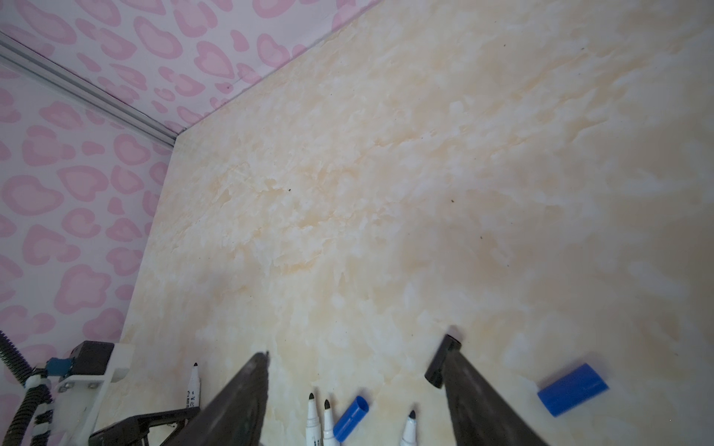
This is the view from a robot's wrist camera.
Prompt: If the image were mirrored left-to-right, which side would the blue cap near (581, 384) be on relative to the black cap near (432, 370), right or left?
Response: Left.

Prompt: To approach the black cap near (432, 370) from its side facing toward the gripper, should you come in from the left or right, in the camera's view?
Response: Left.

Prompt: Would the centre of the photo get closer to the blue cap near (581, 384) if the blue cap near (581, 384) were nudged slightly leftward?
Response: Yes.

